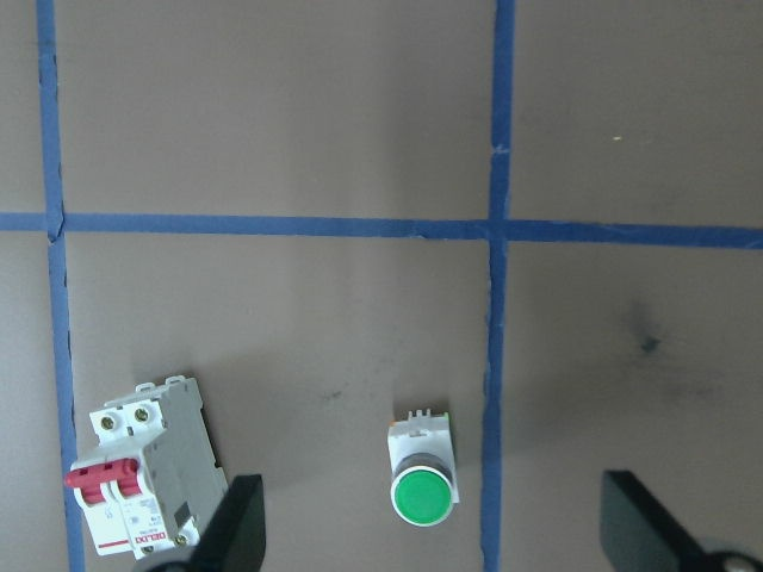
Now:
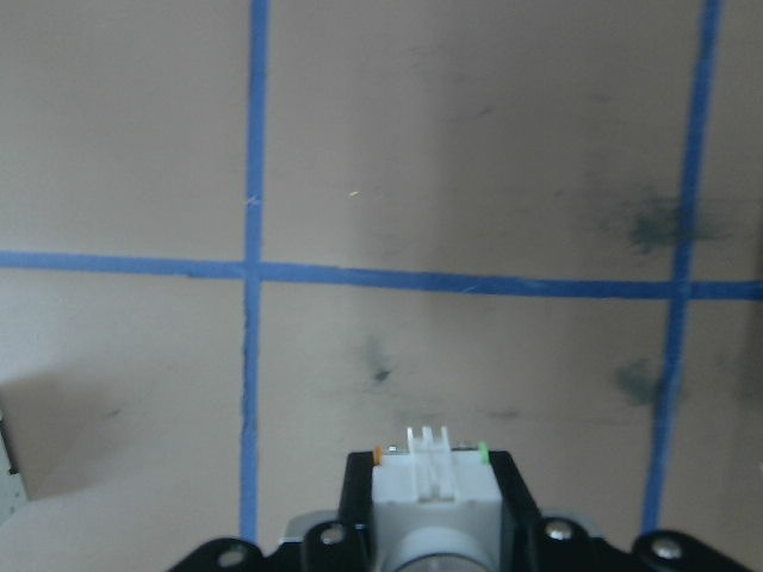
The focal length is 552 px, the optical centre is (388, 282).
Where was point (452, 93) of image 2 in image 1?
[734, 19]
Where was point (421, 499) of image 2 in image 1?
out of view
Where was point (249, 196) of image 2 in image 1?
[495, 145]
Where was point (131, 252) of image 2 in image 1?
[360, 213]
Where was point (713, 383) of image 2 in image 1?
out of view
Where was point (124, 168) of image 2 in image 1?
[354, 120]
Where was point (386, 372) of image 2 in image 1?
[655, 341]
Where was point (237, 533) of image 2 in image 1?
[475, 530]
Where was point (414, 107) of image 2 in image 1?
[690, 37]
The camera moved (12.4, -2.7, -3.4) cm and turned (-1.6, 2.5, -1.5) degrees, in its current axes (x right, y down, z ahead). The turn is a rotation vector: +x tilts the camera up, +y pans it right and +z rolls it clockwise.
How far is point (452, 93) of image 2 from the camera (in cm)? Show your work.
Same point in image 1: (734, 19)
Lens distortion: small
With the camera's turn undone = (734, 19) rotated by (1.6, -2.5, 1.5) degrees = (712, 16)
Parallax in x = 712 - 452 = 260 px
Pixels from centre = 712 - 388 = 324 px
Depth = (focal length * move right - pixels from centre * move ahead) / parallax = (552 * 12.4 - 324 * (-3.4)) / 260 = (6844.8 - (-1101.6)) / 260 = 7946.4 / 260 = 30.6 cm
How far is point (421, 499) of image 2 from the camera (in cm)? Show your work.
Same point in image 1: out of view, so can't triangulate
Depth ~ 12.9 cm
